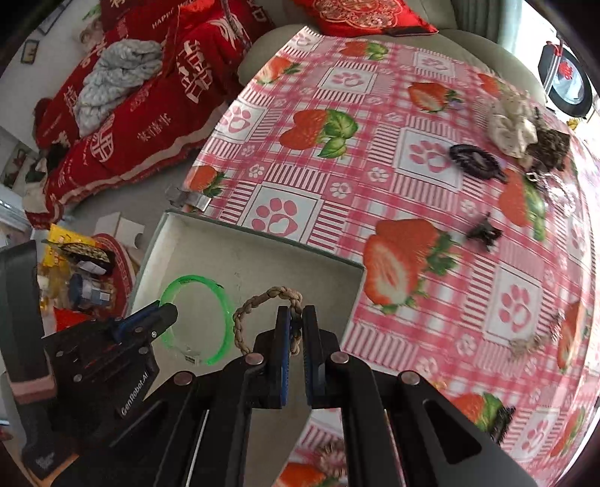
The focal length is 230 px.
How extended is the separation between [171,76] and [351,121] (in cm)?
86.5

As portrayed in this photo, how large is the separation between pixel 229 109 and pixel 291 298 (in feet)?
0.913

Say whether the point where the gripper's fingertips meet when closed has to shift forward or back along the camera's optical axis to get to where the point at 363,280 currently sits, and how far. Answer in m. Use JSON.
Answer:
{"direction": "forward", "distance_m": 0.020}

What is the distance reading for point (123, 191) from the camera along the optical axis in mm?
1184

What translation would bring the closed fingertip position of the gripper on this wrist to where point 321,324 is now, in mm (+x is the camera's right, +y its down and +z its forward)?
(21, 19, 48)

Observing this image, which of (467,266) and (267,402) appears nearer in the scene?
(267,402)

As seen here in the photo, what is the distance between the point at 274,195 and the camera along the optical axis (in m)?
0.227

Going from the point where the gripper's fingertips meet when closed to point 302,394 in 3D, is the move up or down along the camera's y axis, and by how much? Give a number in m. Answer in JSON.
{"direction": "down", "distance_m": 0.078}

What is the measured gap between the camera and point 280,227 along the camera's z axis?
0.707ft

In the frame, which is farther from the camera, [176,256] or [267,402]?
[176,256]

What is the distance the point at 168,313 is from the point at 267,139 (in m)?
0.219

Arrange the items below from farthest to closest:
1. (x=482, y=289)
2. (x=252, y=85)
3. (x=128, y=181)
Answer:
(x=128, y=181) > (x=252, y=85) > (x=482, y=289)

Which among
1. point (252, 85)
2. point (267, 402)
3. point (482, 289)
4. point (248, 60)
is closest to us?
point (267, 402)

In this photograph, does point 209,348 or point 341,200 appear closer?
point 209,348

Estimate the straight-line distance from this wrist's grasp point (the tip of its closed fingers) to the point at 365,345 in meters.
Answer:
0.076

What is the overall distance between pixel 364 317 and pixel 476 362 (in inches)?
4.53

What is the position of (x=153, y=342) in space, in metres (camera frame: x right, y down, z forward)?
(-0.158, 0.098, 0.212)

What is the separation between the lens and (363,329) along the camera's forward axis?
0.564 ft

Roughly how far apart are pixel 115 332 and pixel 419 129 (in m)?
0.353

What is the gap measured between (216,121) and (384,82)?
751 mm

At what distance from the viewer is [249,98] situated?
277mm

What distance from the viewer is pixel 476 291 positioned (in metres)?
0.152

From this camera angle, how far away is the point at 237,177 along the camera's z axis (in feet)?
0.824

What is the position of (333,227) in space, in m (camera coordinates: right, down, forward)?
(0.035, -0.025, 0.202)

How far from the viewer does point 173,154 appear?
931 mm

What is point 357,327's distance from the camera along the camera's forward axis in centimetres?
17.3

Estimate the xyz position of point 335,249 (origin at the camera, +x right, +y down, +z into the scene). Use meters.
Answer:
(0.035, -0.006, 0.196)
